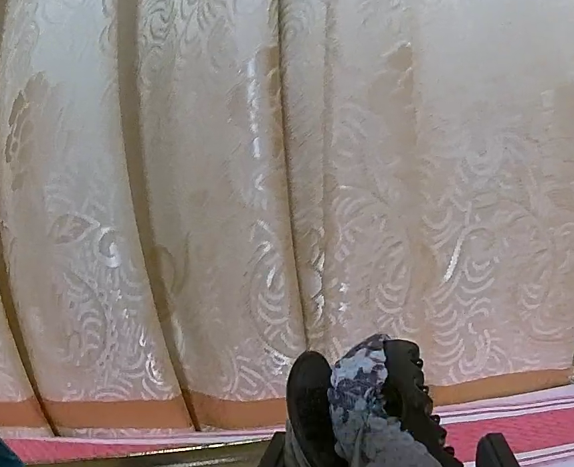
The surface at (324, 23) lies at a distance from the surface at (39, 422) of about 41.8 cm.
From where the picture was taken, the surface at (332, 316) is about 29.6 cm away.
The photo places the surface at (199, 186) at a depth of 29.5 cm.
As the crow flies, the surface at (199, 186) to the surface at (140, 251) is 6.4 cm.
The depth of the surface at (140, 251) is 29.7 cm.
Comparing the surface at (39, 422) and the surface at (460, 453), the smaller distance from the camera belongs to the surface at (460, 453).
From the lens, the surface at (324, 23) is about 27.8 cm away.
